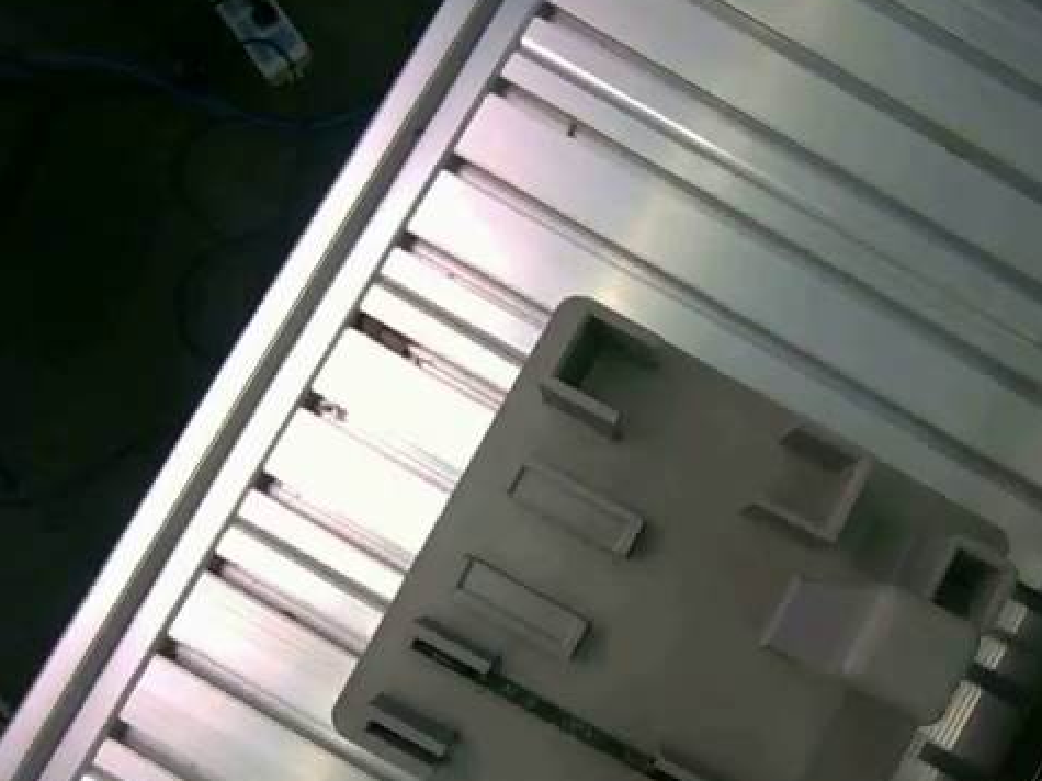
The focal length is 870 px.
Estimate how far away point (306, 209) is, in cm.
116.9
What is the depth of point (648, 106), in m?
0.376
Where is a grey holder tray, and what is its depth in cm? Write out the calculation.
Location: (652, 564)
Opposite edges: (446, 506), (900, 760)
Span in the image = √((900 − 446)² + (760 − 506)²) = 520 px
True span ≈ 21.5 cm
Depth = focal length × true span ÷ span in the image = 870 × 21.5 ÷ 520 = 36.0 cm
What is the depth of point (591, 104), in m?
0.375
